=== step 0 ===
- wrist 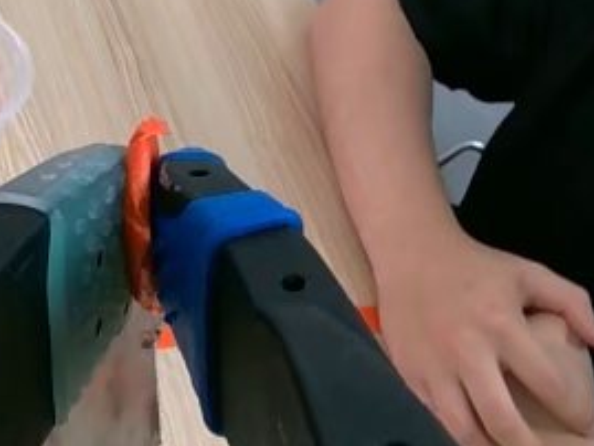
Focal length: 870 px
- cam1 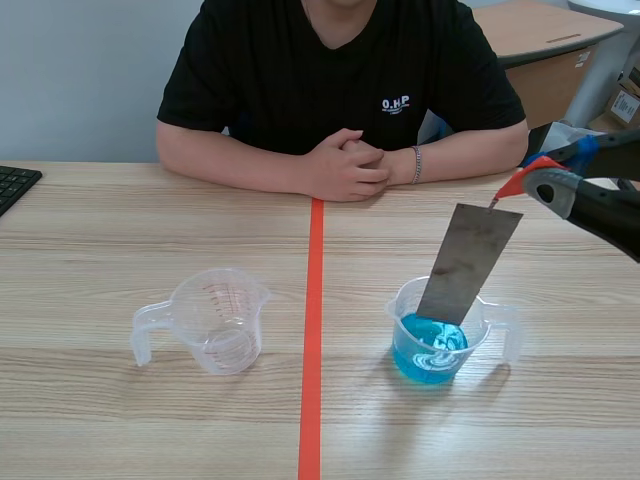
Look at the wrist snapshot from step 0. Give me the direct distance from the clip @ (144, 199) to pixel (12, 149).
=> 14.7 inches
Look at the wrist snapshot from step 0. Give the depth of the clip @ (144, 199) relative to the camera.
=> 4.9 inches
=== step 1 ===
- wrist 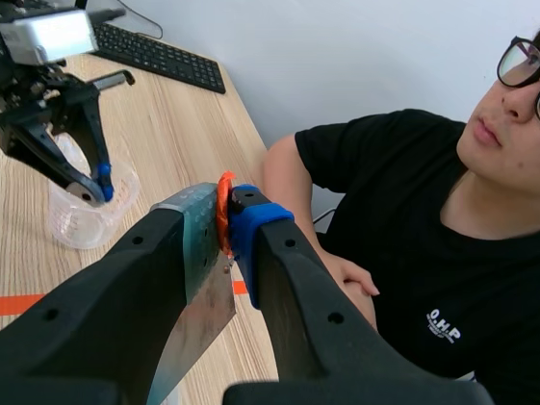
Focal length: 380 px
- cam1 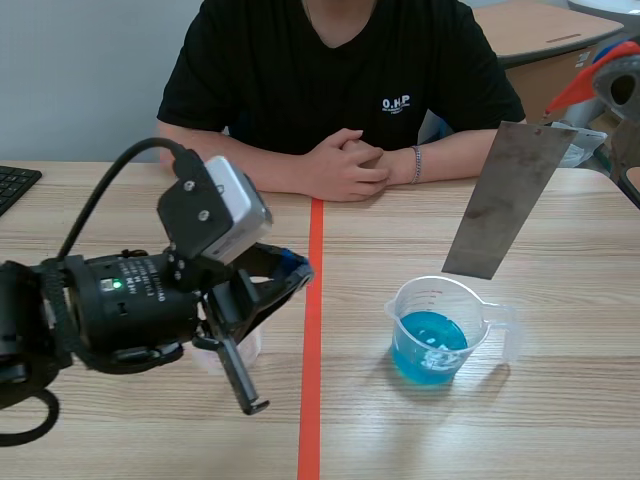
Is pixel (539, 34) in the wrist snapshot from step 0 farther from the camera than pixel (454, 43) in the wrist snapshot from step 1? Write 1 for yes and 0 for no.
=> 0
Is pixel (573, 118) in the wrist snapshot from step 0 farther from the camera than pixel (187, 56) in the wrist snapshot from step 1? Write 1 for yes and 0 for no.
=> 0
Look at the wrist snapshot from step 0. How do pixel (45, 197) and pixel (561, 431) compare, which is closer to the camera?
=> pixel (45, 197)
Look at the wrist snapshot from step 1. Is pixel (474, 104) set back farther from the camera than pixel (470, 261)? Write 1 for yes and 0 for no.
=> 1
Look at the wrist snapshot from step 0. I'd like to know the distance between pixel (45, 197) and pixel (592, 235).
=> 21.6 inches
